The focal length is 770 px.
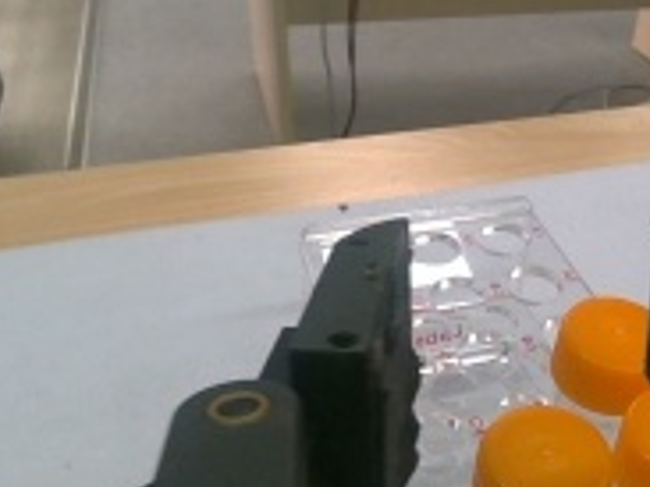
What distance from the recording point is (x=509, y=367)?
0.199 m

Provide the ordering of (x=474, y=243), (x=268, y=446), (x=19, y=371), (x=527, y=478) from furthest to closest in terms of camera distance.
(x=19, y=371) > (x=474, y=243) > (x=527, y=478) > (x=268, y=446)

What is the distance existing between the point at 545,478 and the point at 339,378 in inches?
1.89

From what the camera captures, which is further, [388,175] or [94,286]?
[388,175]

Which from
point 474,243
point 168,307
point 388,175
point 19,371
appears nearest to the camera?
point 474,243

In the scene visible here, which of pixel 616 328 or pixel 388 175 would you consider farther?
pixel 388 175

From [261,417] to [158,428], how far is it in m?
0.221

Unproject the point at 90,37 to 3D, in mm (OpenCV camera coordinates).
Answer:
(-660, -593, 2395)

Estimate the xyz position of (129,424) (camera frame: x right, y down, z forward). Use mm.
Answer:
(-67, 64, 282)

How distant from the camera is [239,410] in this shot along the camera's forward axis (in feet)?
0.242

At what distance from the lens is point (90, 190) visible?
0.447 m

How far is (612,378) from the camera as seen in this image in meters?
0.126

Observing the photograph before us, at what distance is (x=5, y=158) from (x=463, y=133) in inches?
60.46

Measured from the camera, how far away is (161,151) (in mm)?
1819

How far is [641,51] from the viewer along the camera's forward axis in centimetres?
224.3

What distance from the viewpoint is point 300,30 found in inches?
65.85

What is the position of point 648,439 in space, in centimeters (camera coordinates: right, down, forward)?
(5.0, 3.1, 11.3)

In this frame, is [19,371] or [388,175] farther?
[388,175]

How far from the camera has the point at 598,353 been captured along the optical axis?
129 millimetres

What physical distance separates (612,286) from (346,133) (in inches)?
60.56

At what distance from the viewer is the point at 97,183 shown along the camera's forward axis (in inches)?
17.75

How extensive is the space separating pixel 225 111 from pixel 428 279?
1.797 m

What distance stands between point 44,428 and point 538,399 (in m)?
0.178
